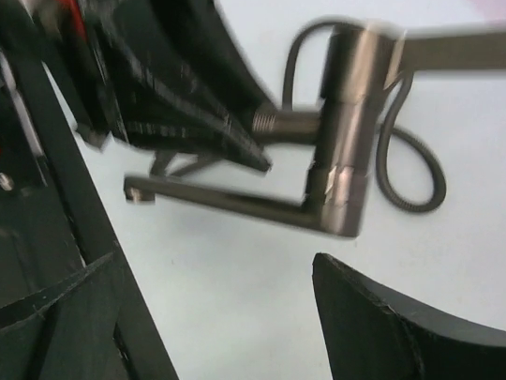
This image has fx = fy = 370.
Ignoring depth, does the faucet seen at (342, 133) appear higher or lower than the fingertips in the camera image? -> higher
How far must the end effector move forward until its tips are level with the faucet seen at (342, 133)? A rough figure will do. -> around 5 cm
